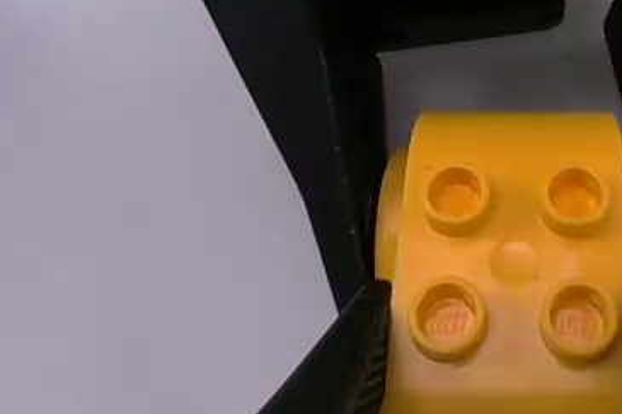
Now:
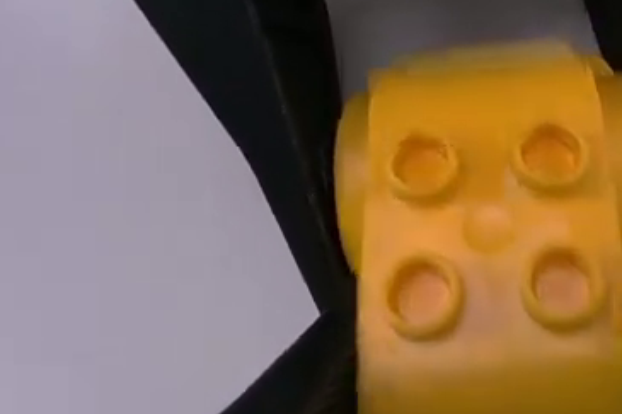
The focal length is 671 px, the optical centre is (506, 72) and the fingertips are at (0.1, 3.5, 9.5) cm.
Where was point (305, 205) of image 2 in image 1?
[347, 236]
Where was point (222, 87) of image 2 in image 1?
[287, 124]
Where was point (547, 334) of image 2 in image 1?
[562, 366]
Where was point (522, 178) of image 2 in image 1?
[547, 216]
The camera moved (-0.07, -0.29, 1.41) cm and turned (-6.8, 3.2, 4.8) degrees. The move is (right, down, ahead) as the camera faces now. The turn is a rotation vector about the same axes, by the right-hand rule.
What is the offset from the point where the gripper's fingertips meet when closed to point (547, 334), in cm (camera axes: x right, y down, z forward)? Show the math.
Match in image 1: (562, 366)
Lens distortion: small
With the camera's turn undone = (562, 366) rotated by (6.8, -3.2, -4.8) degrees = (543, 271)
Shift in y = 271 - 334 = -63 px
Pixels from centre = 271 - 72 = 199 px
Depth = (focal length × move down - pixels from centre × move ahead) / shift = (671 × (-0.29) - 199 × 1.41) / (-63) = (-194.59 - 280.59) / (-63) = -475.18 / (-63) = 7.5 cm
Right of the camera = (x - centre x) × depth / focal length = (547 - 506) × 7.5 / 671 = 0.5 cm
Down from the camera = (y - centre y) × depth / focal length = (334 - 72) × 7.5 / 671 = 2.9 cm
From the fingertips = (right, down, depth) - fingertips = (0.5, 2.9, 7.5) - (0.1, 3.5, 9.5) = (0.4, -0.6, -2.0) cm
Between the fingers? maybe
